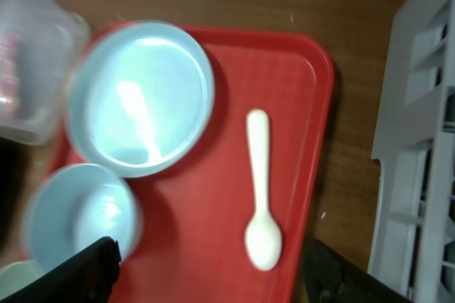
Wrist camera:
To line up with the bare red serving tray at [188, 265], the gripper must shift left.
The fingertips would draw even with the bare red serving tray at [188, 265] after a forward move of 13.6cm.
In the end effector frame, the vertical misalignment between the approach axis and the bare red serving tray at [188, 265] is 15.5cm down.
